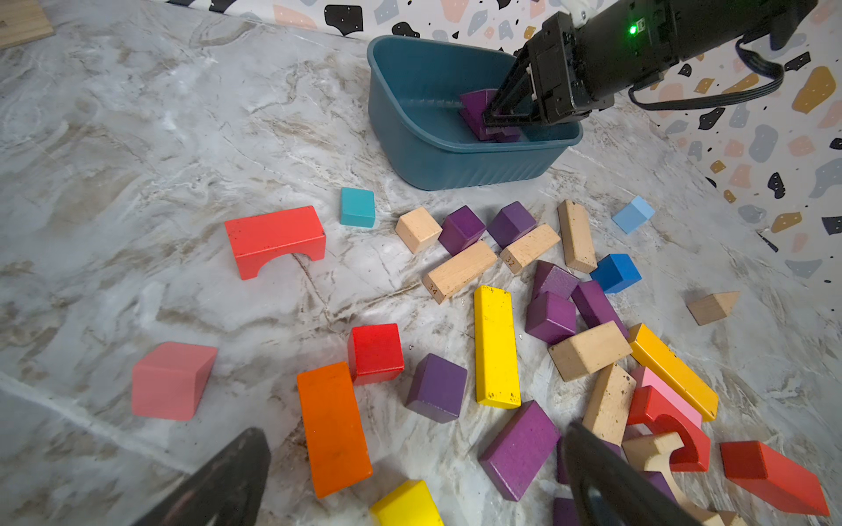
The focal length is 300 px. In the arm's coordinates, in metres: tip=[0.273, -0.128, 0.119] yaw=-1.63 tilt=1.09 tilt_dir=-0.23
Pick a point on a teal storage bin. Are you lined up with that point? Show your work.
Teal storage bin: pixel (422, 72)
Spot straight below the gripper: (372, 454)
Error right in the picture: about 0.027 m
Error up in the picture: about 0.368 m
Picture right, in the arm's axes = (cos(yaw), sin(yaw)) = (cos(-1.63), sin(-1.63)) = (-0.059, -0.998)
Picture up, in the arm's axes = (-sin(yaw), cos(yaw)) = (0.998, -0.059)
Move = error right * picture right + error up * picture up = 0.027 * (-0.059, -0.998) + 0.368 * (0.998, -0.059) = (0.366, -0.049) m
New position = tip + move = (0.273, -0.128) + (0.366, -0.049) = (0.639, -0.177) m
Distance to move = sqrt(0.366^2 + (-0.049)^2) = 0.369 m
Lined up (within 0.02 m)? 0.369 >= 0.02, so no
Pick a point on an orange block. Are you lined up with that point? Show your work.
Orange block: pixel (337, 450)
Spot straight below the gripper: (372, 454)
Error right in the picture: about -0.018 m
Error up in the picture: about 0.002 m
Picture right, in the arm's axes = (cos(yaw), sin(yaw)) = (cos(-1.63), sin(-1.63)) = (-0.059, -0.998)
Picture up, in the arm's axes = (-sin(yaw), cos(yaw)) = (0.998, -0.059)
Move = error right * picture right + error up * picture up = -0.018 * (-0.059, -0.998) + 0.002 * (0.998, -0.059) = (0.003, 0.018) m
New position = tip + move = (0.273, -0.128) + (0.003, 0.018) = (0.276, -0.110) m
Distance to move = sqrt(0.003^2 + 0.018^2) = 0.018 m
Lined up (within 0.02 m)? 0.018 < 0.02, so yes
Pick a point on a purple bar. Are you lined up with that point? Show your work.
Purple bar: pixel (519, 452)
Spot straight below the gripper: (372, 454)
Error right in the picture: about 0.100 m
Error up in the picture: about 0.003 m
Picture right, in the arm's axes = (cos(yaw), sin(yaw)) = (cos(-1.63), sin(-1.63)) = (-0.059, -0.998)
Picture up, in the arm's axes = (-sin(yaw), cos(yaw)) = (0.998, -0.059)
Move = error right * picture right + error up * picture up = 0.100 * (-0.059, -0.998) + 0.003 * (0.998, -0.059) = (-0.003, -0.100) m
New position = tip + move = (0.273, -0.128) + (-0.003, -0.100) = (0.270, -0.228) m
Distance to move = sqrt((-0.003)^2 + (-0.100)^2) = 0.100 m
Lined up (within 0.02 m)? 0.100 >= 0.02, so no
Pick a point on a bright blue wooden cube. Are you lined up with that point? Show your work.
Bright blue wooden cube: pixel (615, 272)
Spot straight below the gripper: (372, 454)
Error right in the picture: about 0.236 m
Error up in the picture: about 0.150 m
Picture right, in the arm's axes = (cos(yaw), sin(yaw)) = (cos(-1.63), sin(-1.63)) = (-0.059, -0.998)
Picture up, in the arm's axes = (-sin(yaw), cos(yaw)) = (0.998, -0.059)
Move = error right * picture right + error up * picture up = 0.236 * (-0.059, -0.998) + 0.150 * (0.998, -0.059) = (0.136, -0.244) m
New position = tip + move = (0.273, -0.128) + (0.136, -0.244) = (0.409, -0.372) m
Distance to move = sqrt(0.136^2 + (-0.244)^2) = 0.279 m
Lined up (within 0.02 m)? 0.279 >= 0.02, so no
